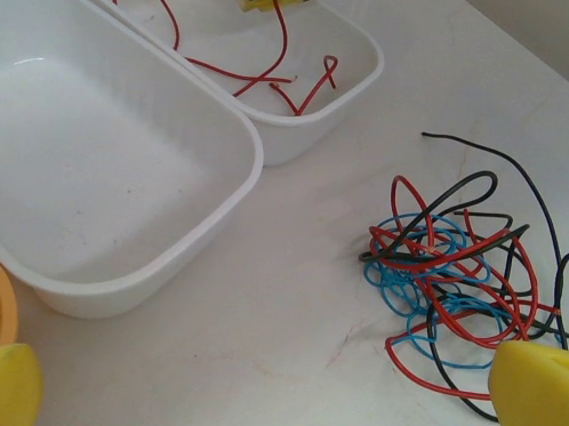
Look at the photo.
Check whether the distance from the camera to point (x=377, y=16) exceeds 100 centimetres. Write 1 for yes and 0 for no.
0
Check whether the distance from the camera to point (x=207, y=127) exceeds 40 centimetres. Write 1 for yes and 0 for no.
0
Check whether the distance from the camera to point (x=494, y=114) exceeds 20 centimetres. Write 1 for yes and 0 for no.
1
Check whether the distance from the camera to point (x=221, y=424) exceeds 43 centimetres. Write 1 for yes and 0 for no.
0
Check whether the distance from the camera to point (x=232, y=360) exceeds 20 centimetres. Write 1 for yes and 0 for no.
1
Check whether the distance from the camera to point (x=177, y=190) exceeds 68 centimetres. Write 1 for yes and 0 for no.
0
